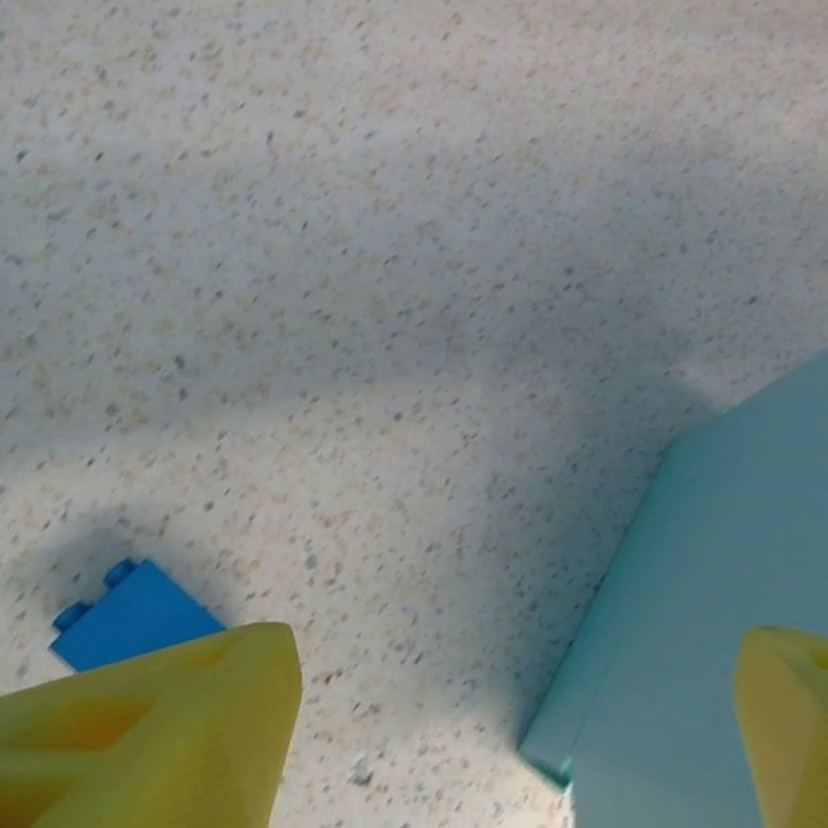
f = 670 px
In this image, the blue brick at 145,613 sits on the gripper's left.
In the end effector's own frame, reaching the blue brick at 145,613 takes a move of 10.3 cm to the left, 6.1 cm down and 7.0 cm forward.
